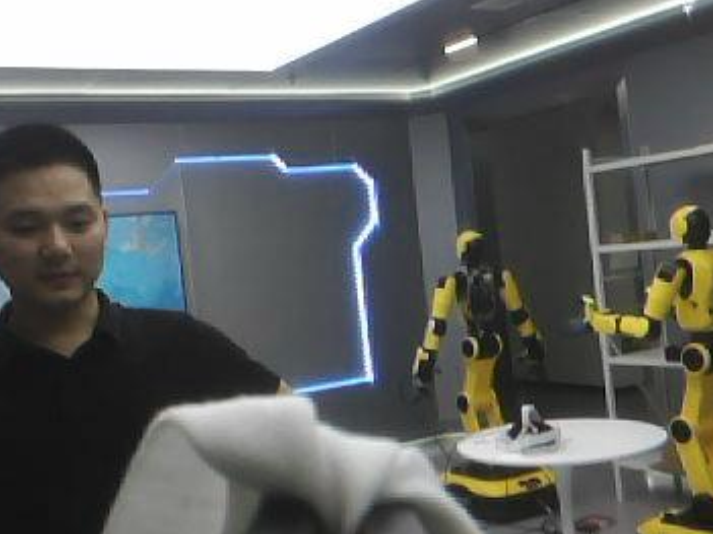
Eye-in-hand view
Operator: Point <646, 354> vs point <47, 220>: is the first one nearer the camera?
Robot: Nope
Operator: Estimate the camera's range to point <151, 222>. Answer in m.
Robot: Judging by eye, point <151, 222> is 4.86 m from the camera.
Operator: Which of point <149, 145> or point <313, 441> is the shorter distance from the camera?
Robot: When point <149, 145> and point <313, 441> are compared by distance to the camera, the closer is point <313, 441>.
